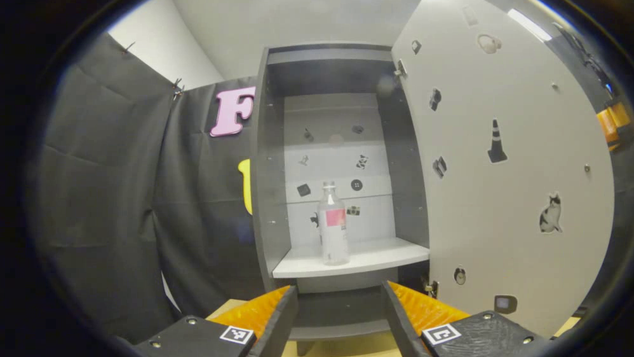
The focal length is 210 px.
Q1. Do you think the surface at <219, 60> or the surface at <361, 217> is closer to the camera?
A1. surface at <361, 217>

Q2. Distance from the surface at <492, 217> to the surface at <228, 208> (m)?
A2. 0.941

Q3. So how far is the surface at <462, 166> from the surface at <465, 51> (m)?
A3. 0.213

Q4. Looking at this photo, what's the depth of the surface at <335, 153> (m)?
A4. 0.733

Q5. Can you estimate how far the surface at <361, 217> is from the surface at <219, 60> (m)?
A5. 3.018

Q6. Which is further off, the surface at <465, 51> or the surface at <228, 208>?
A6. surface at <228, 208>

